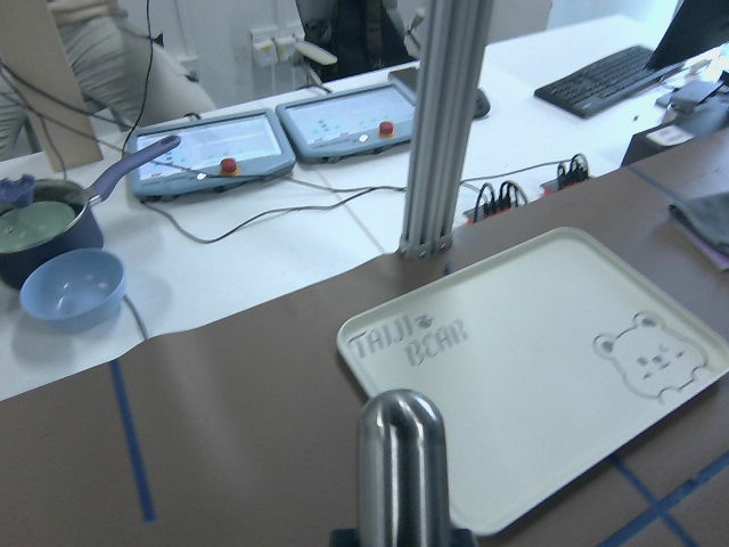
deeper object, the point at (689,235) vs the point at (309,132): The point at (309,132)
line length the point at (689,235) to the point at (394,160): 537 millimeters
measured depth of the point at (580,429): 525 millimeters
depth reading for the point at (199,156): 1012 millimeters
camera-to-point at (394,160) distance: 1059 millimeters
